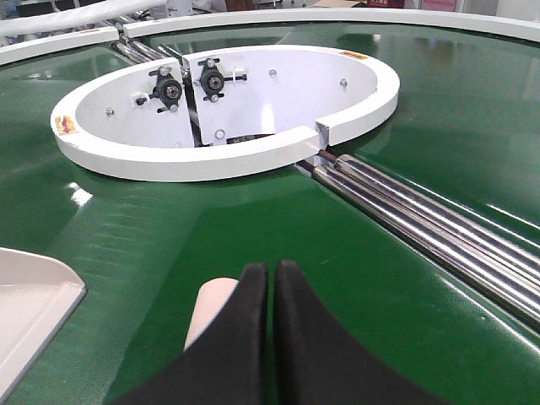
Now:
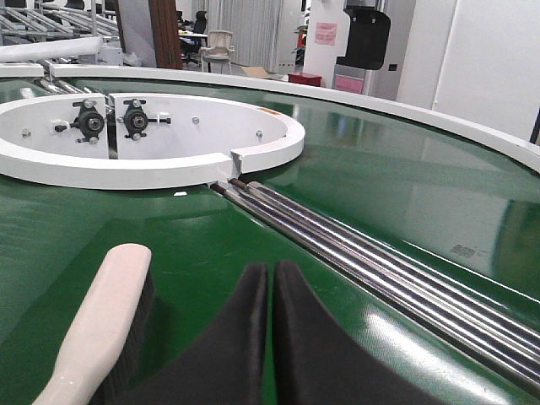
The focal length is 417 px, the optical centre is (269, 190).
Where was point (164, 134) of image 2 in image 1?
[241, 92]
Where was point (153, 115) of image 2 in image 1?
[229, 73]
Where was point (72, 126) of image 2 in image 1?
[151, 96]
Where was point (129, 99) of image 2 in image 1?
[203, 59]
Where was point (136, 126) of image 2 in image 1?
[213, 88]
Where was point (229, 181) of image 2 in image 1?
[316, 155]
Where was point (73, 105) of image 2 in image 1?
[150, 74]
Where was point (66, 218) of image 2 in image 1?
[156, 222]
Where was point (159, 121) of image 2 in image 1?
[235, 78]
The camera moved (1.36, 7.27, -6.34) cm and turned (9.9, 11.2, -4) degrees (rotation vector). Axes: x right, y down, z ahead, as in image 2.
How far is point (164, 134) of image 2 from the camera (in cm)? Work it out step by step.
Match in image 1: (241, 92)
Lens distortion: small
Corrected for the turn = (241, 92) rotated by (-9.9, -11.2, 4) degrees = (163, 159)
Disparity in y = 159 − 134 = 25 px
Pixels from centre = 159 − 190 = -31 px
Depth = (focal length × move down − pixels from centre × move ahead) ÷ disparity = (417 × 7.27 − (-31) × (-6.34)) ÷ 25 = (3031.59 − 196.54) ÷ 25 = 2835.05 ÷ 25 = 113.4 cm
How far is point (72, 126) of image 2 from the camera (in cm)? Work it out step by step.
Match in image 1: (151, 96)
Lens distortion: small
Corrected for the turn = (151, 96) rotated by (-9.9, -11.2, 4) degrees = (66, 154)
Disparity in y = 154 − 126 = 28 px
Pixels from centre = 154 − 190 = -36 px
Depth = (focal length × move down − pixels from centre × move ahead) ÷ disparity = (417 × 7.27 − (-36) × (-6.34)) ÷ 28 = (3031.59 − 228.24) ÷ 28 = 2803.35 ÷ 28 = 100.1 cm
